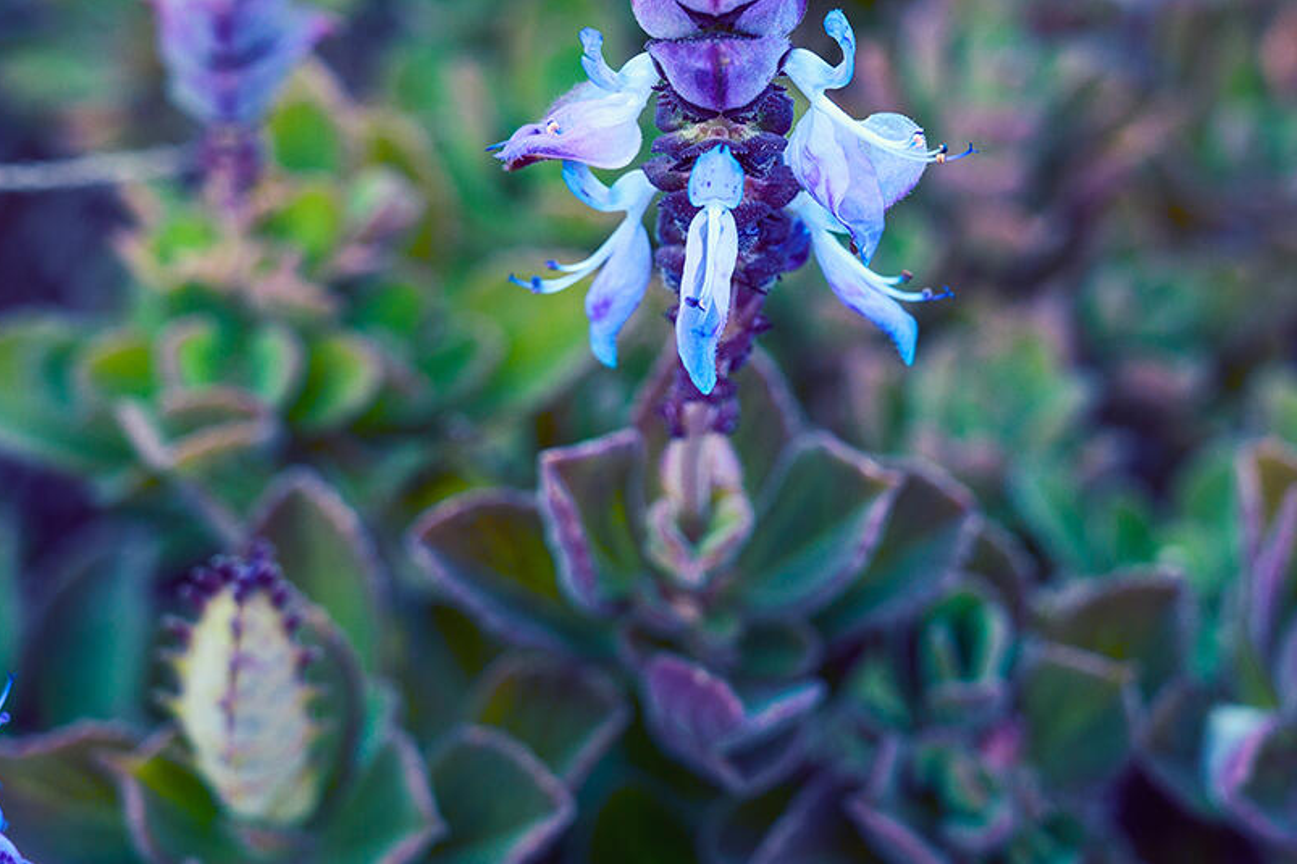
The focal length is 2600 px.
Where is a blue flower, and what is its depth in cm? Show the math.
Location: (852, 146)
Opposite edges: (826, 15), (881, 238)
Span in the image = sqrt((881 - 826)^2 + (238 - 15)^2) = 230 px
Physical span: about 2.3 cm
Depth = focal length * physical span / span in the image = 2600 * 2.3 / 230 = 26.0 cm
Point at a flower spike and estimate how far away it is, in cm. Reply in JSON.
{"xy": [719, 94], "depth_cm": 26.5}
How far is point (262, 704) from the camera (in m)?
0.313
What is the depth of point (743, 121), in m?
0.271
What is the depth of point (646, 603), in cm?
33.6
